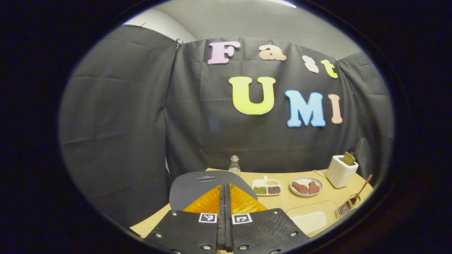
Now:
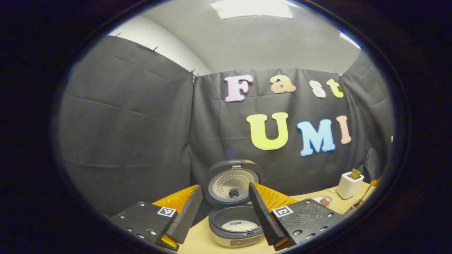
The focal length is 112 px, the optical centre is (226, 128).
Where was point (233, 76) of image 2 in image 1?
[219, 42]
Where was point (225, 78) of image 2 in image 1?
[210, 43]
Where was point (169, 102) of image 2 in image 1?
[147, 66]
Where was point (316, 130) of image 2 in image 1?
[306, 102]
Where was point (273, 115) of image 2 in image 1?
[259, 79]
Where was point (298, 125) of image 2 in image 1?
[287, 92]
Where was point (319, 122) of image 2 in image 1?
[309, 94]
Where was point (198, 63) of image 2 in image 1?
[187, 36]
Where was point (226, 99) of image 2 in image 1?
[208, 62]
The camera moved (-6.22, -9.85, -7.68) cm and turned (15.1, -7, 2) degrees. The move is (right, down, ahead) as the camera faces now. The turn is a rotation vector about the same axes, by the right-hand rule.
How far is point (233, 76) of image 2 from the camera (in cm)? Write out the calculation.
In image 1: (219, 42)
Lens distortion: too large to triangulate
Depth ~ 112.2 cm
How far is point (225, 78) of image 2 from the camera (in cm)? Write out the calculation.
In image 1: (210, 43)
Lens distortion: too large to triangulate
Depth ~ 113.2 cm
